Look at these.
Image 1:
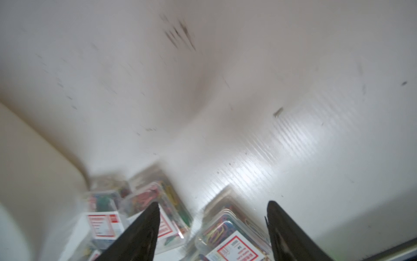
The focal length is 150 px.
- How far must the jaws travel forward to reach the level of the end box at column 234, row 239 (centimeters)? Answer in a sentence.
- The approach-axis offset between the TCP and the end box at column 234, row 239 is 2.7 centimeters.
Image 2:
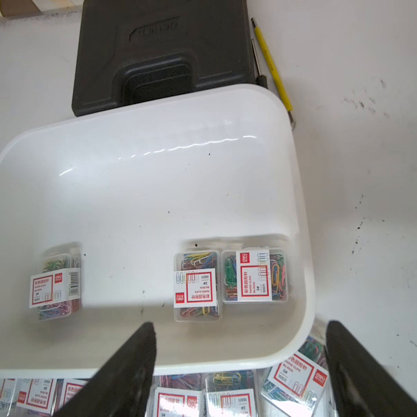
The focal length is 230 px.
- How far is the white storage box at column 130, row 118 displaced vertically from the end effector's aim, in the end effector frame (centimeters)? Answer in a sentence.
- Relative to where the jaws point in the wrist view, the white storage box at column 130, row 118 is 5.0 centimeters up.
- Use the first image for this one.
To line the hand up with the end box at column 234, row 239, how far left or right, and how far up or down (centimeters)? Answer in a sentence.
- The sideways and vertical offset from the gripper's axis to the end box at column 234, row 239 is 2.4 centimeters right and 7.9 centimeters down.
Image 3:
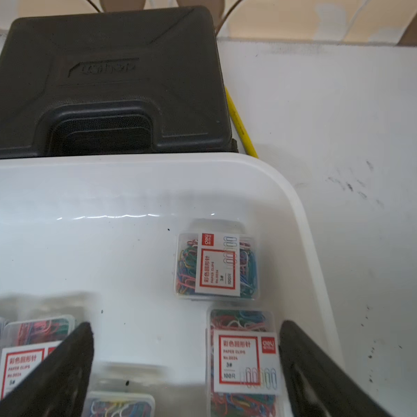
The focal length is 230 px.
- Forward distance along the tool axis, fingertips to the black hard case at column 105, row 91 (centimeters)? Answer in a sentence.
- In the pointing direction, the distance still to close between the jaws and the black hard case at column 105, row 91 is 18.1 centimeters.
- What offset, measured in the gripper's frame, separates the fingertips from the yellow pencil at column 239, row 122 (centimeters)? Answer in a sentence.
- In gripper coordinates, the offset from the fingertips to the yellow pencil at column 239, row 122 is 6.3 centimeters right, 4.5 centimeters up and 22.9 centimeters forward.
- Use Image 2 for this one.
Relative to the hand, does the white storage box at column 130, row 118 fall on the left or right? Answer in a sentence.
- The white storage box at column 130, row 118 lies to the gripper's left.
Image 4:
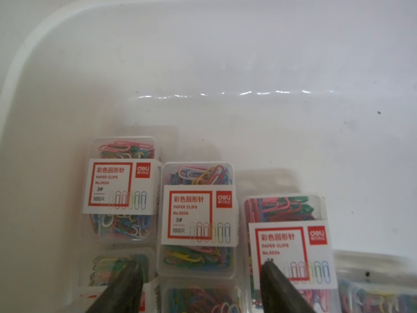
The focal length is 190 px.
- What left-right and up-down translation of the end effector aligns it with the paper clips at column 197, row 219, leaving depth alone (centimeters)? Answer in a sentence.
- For a straight-on approach to the paper clips at column 197, row 219, shift the end effector 0.3 centimeters left and 0.4 centimeters up.
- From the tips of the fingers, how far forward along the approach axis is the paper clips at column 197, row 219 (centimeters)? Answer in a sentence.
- The remaining forward travel before the fingers are even with the paper clips at column 197, row 219 is 3.1 centimeters.
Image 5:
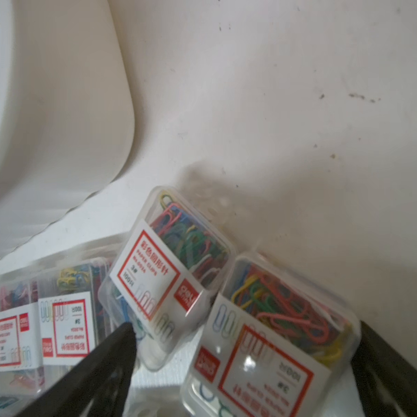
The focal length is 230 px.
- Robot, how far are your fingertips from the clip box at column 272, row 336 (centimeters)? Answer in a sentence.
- From the fingertips, the distance to the clip box at column 272, row 336 comes to 1.8 centimeters.
